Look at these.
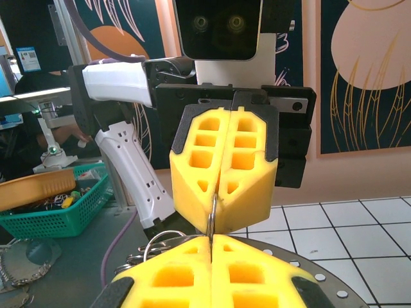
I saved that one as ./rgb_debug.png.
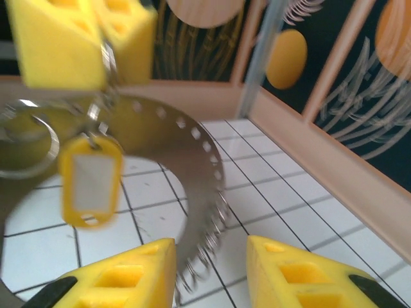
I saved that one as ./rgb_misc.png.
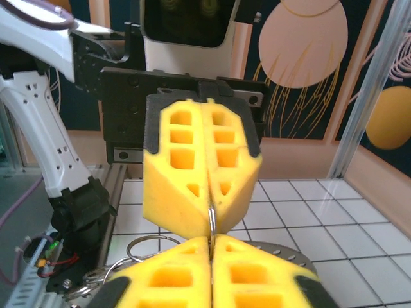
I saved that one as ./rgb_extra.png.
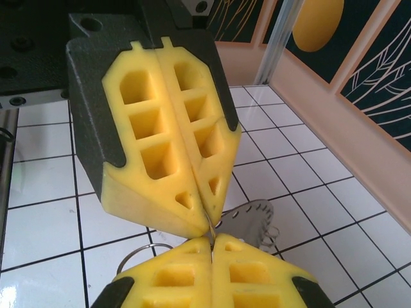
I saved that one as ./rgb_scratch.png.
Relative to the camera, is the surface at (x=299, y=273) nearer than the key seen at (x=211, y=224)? yes
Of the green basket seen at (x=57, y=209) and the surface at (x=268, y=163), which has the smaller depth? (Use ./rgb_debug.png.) The surface at (x=268, y=163) is in front.
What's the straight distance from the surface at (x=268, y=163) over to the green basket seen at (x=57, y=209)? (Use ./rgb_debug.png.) Somewhere around 74.0 centimetres.
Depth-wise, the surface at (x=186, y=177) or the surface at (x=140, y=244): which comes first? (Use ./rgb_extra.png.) The surface at (x=186, y=177) is closer.
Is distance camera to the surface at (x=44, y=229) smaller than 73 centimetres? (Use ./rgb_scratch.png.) yes
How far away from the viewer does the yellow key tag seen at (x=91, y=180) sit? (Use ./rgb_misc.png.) Maybe 9.4 centimetres.
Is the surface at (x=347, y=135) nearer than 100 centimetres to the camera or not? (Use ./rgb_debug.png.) yes
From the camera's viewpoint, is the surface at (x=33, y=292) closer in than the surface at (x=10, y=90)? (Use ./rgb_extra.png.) no
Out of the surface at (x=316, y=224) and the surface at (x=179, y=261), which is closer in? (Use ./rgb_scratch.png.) Closer: the surface at (x=179, y=261)
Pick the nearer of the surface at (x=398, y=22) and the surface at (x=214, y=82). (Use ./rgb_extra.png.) The surface at (x=214, y=82) is closer to the camera.
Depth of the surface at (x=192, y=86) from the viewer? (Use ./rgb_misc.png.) Approximately 83.3 centimetres.
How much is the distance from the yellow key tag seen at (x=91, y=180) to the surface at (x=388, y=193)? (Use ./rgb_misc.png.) 67.9 centimetres
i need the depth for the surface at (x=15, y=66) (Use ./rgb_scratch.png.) 8.7 centimetres, roughly.
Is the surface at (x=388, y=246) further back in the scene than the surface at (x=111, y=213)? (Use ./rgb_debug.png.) no
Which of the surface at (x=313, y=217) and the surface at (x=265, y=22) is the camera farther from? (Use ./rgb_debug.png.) Farther: the surface at (x=313, y=217)
